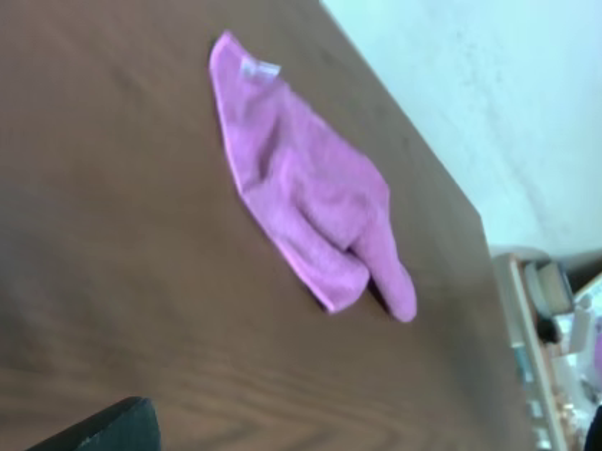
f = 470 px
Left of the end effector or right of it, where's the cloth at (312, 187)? left
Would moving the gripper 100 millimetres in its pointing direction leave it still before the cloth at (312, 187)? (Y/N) Y
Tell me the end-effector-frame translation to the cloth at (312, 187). left 42 millimetres, then down 34 millimetres, then forward 268 millimetres
